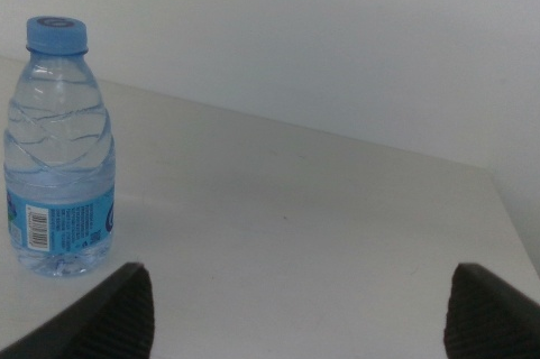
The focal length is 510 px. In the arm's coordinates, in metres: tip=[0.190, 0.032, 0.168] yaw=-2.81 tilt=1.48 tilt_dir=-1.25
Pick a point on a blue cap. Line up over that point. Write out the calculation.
Blue cap: pixel (56, 33)
Spot straight below the gripper: below the picture
Error right in the picture ≈ -0.132 m
Error up in the picture ≈ 0.192 m
Picture right, in the arm's axes = (cos(yaw), sin(yaw)) = (cos(-2.81), sin(-2.81)) = (-0.946, -0.326)
Picture up, in the arm's axes = (-sin(yaw), cos(yaw)) = (0.326, -0.946)
Move = error right · picture right + error up · picture up = -0.132 · (-0.946, -0.326) + 0.192 · (0.326, -0.946) = (0.187, -0.139) m
New position = tip + move = (0.190, 0.032) + (0.187, -0.139) = (0.377, -0.107) m
Distance to move = √(0.187² + (-0.139)²) = 0.233 m
Lined up already (within 0.02 m)? 0.233 ≥ 0.02, so no
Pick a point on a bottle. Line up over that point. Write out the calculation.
Bottle: pixel (58, 144)
Spot straight below the gripper: below the picture
Error right in the picture ≈ -0.128 m
Error up in the picture ≈ 0.185 m
Picture right, in the arm's axes = (cos(yaw), sin(yaw)) = (cos(-2.81), sin(-2.81)) = (-0.946, -0.326)
Picture up, in the arm's axes = (-sin(yaw), cos(yaw)) = (0.326, -0.946)
Move = error right · picture right + error up · picture up = -0.128 · (-0.946, -0.326) + 0.185 · (0.326, -0.946) = (0.181, -0.133) m
New position = tip + move = (0.190, 0.032) + (0.181, -0.133) = (0.371, -0.101) m
Distance to move = √(0.181² + (-0.133)²) = 0.225 m
Lined up already (within 0.02 m)? 0.225 ≥ 0.02, so no
